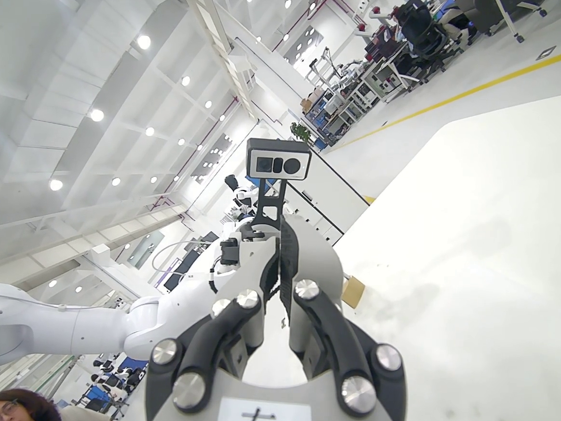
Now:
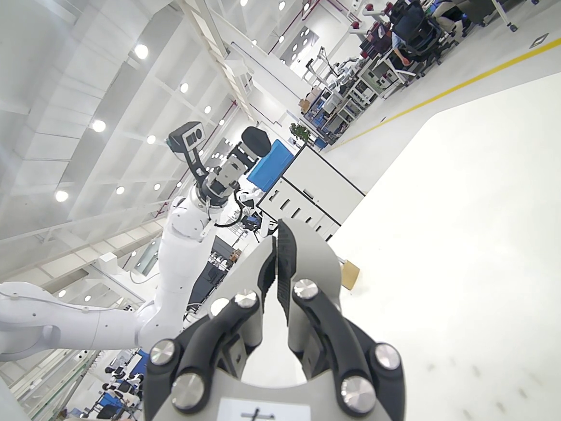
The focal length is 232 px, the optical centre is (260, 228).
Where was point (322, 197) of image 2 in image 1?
[320, 199]
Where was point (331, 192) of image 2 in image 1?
[330, 195]
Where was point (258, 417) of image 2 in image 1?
on the gripper
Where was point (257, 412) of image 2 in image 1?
on the gripper
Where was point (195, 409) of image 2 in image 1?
on the gripper
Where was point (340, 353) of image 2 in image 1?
on the gripper
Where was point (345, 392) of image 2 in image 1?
on the gripper
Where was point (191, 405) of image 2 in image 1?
on the gripper
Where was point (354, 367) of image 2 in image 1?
on the gripper
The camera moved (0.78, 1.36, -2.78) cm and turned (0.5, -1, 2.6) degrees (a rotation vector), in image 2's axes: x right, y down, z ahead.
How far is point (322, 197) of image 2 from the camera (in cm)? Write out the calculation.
Match in image 1: (320, 199)
Lens distortion: small
Without the rotation = (320, 199) rotated by (-0.5, 1, -2.6) degrees = (323, 198)
Parallax in x = 323 - 322 = 1 px, too small to triangulate
Depth ≈ 211.5 cm
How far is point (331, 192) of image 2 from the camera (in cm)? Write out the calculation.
Match in image 1: (330, 195)
Lens distortion: small
Without the rotation = (330, 195) rotated by (-0.5, 1, -2.6) degrees = (333, 194)
Parallax in x = 333 - 331 = 2 px, too small to triangulate
Depth ≈ 211.3 cm
